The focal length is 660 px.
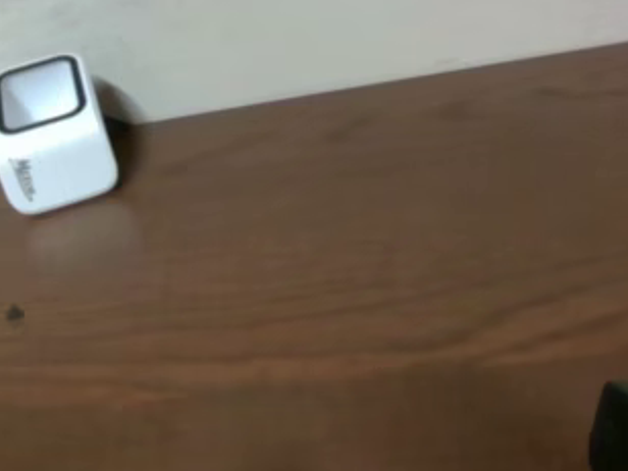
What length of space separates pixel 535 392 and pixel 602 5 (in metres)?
0.380

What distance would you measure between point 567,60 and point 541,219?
0.752ft

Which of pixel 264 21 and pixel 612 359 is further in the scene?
pixel 264 21

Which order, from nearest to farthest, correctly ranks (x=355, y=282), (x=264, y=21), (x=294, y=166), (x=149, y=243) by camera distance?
(x=355, y=282), (x=149, y=243), (x=294, y=166), (x=264, y=21)

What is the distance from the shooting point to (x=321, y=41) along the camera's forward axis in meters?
0.562

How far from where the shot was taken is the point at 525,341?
0.324 metres

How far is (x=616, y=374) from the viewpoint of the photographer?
301 mm

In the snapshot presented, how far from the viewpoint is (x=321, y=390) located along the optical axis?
317mm

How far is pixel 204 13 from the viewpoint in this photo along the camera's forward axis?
1.795ft

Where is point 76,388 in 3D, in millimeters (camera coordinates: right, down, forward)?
(-125, 81, 341)

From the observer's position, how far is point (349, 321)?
13.86 inches

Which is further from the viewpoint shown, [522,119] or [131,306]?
[522,119]

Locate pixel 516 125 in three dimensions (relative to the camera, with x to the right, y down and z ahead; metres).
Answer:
(0.145, -0.080, 0.491)

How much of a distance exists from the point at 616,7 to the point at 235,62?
12.33 inches

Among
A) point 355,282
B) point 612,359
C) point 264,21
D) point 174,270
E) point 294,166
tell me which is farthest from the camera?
point 264,21

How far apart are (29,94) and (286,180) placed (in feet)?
0.718

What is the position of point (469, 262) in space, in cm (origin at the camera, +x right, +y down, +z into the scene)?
(8.5, 1.4, 37.6)

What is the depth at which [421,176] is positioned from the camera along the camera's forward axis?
45.6 cm

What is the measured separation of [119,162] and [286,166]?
153 millimetres

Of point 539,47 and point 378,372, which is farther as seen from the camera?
point 539,47

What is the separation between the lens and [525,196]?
1.376ft

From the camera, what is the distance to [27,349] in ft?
1.218

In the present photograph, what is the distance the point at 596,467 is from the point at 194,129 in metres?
0.514
